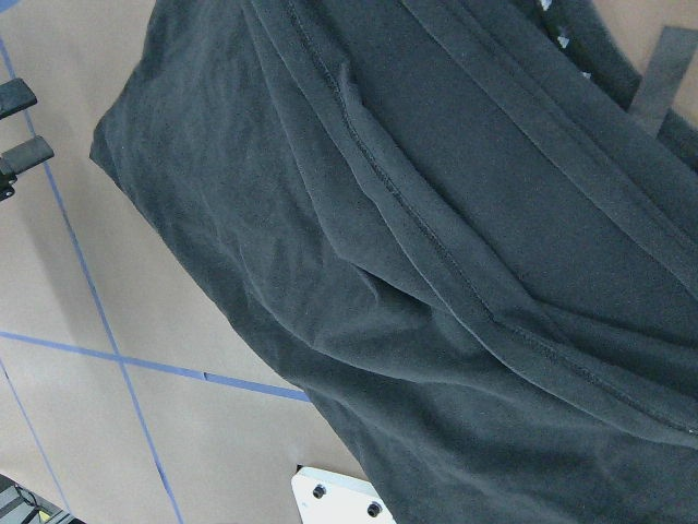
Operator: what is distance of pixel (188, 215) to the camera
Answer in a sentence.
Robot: Measured from the camera, pixel (188, 215) is 44.1 centimetres away.
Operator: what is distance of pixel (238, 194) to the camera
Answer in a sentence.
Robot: Measured from the camera, pixel (238, 194) is 40.0 centimetres away.
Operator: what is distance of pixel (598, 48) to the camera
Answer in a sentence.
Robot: Measured from the camera, pixel (598, 48) is 23.9 centimetres away.
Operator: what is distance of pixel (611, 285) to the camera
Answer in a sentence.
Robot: Measured from the camera, pixel (611, 285) is 27.6 centimetres away.
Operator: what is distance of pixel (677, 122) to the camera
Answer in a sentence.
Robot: Measured from the camera, pixel (677, 122) is 23.3 centimetres away.
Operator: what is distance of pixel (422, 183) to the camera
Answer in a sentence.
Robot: Measured from the camera, pixel (422, 183) is 31.1 centimetres away.
